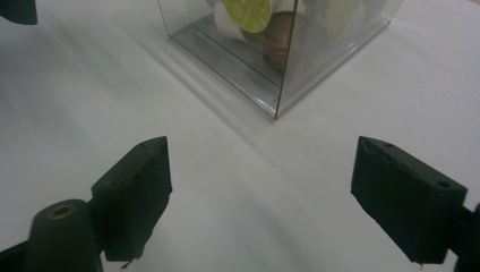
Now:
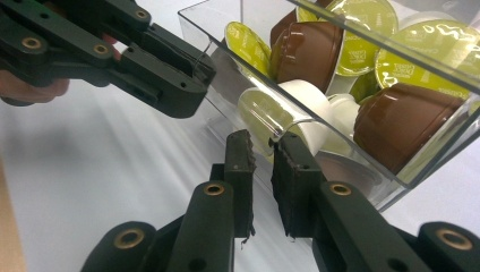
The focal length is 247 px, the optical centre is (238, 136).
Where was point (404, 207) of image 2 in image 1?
[297, 117]
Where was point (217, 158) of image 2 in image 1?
[140, 90]
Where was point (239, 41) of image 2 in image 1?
out of view
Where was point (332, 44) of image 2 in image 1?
out of view
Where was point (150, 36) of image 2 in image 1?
out of view
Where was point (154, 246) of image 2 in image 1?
on the gripper
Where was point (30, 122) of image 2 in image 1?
out of view
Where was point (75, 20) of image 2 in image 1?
out of view
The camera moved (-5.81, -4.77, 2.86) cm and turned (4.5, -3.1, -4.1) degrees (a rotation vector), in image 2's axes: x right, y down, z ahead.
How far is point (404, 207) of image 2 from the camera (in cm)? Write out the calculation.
Match in image 1: (297, 117)
Lens distortion: small
Without the rotation = (297, 117) rotated by (-4.5, 3.1, 4.1) degrees = (312, 141)
Disparity in x = 312 − 404 = -92 px
Pixels from centre = 312 − 238 = 74 px
Depth = (focal length × move right − pixels from centre × move ahead) / disparity = (247 × (-5.81) − 74 × 2.86) / (-92) = (-1435.07 − 211.64) / (-92) = -1646.71 / (-92) = 17.9 cm
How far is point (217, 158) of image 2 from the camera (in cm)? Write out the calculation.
Match in image 1: (140, 90)
Lens distortion: small
Without the rotation = (140, 90) rotated by (-4.5, 3.1, 4.1) degrees = (159, 104)
Disparity in x = 159 − 217 = -58 px
Pixels from centre = 159 − 238 = -79 px
Depth = (focal length × move right − pixels from centre × move ahead) / disparity = (247 × (-5.81) − (-79) × 2.86) / (-58) = (-1435.07 − (-225.94)) / (-58) = -1209.13 / (-58) = 20.8 cm
